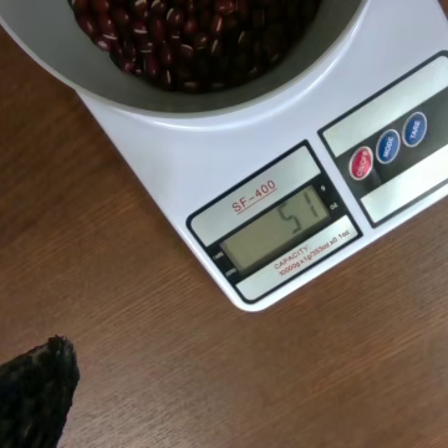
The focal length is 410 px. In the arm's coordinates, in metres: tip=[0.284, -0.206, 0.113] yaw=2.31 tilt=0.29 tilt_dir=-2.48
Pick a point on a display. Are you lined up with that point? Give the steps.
Display: at (279, 228)
Going straight down, the gripper lands at: (266, 257)
Offset right in the picture ≈ 0.006 m
Offset up in the picture ≈ 0.015 m
Picture right, in the arm's axes = (cos(yaw), sin(yaw)) = (cos(2.31), sin(2.31)) = (-0.674, 0.739)
Picture up, in the arm's axes = (-sin(yaw), cos(yaw)) = (-0.739, -0.674)
Move = offset right × picture right + offset up × picture up = 0.006 × (-0.674, 0.739) + 0.015 × (-0.739, -0.674) = (-0.015, -0.006) m
New position = tip + move = (0.284, -0.206) + (-0.015, -0.006) = (0.269, -0.212) m
Length of the move = √((-0.015)² + (-0.006)²) = 0.016 m
Lined up (within 0.02 m)? 0.016 < 0.02, so yes
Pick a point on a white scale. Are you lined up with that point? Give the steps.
White scale: at (285, 178)
Going straight down, the gripper lands at: (266, 257)
Offset right in the picture ≈ 0.008 m
Offset up in the picture ≈ 0.039 m
Picture right, in the arm's axes = (cos(yaw), sin(yaw)) = (cos(2.31), sin(2.31)) = (-0.674, 0.739)
Picture up, in the arm's axes = (-sin(yaw), cos(yaw)) = (-0.739, -0.674)
Move = offset right × picture right + offset up × picture up = 0.008 × (-0.674, 0.739) + 0.039 × (-0.739, -0.674) = (-0.034, -0.020) m
New position = tip + move = (0.284, -0.206) + (-0.034, -0.020) = (0.250, -0.226) m
Length of the move = √((-0.034)² + (-0.020)²) = 0.039 m
Lined up (within 0.02 m)? 0.039 ≥ 0.02, so no
